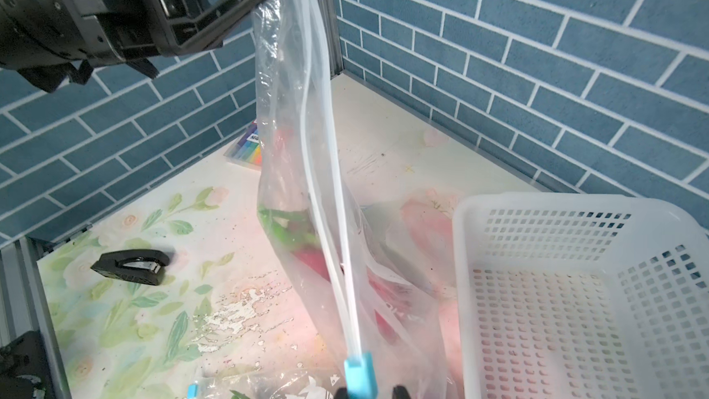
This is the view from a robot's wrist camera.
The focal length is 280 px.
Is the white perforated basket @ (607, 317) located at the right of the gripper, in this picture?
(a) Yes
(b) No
a
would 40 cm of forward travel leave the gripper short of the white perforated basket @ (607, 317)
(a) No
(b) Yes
a
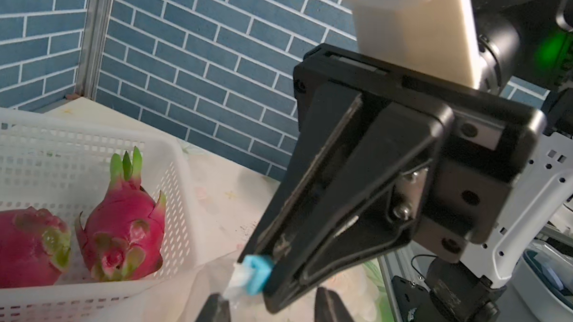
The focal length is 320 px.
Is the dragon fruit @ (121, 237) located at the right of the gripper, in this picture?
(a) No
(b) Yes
a
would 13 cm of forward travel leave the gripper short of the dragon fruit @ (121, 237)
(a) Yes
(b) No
a
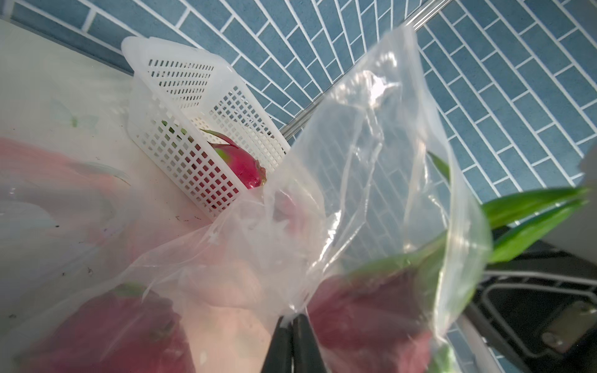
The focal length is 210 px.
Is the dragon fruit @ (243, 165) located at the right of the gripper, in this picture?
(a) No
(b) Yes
a
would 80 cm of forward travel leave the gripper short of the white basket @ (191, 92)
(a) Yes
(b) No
b
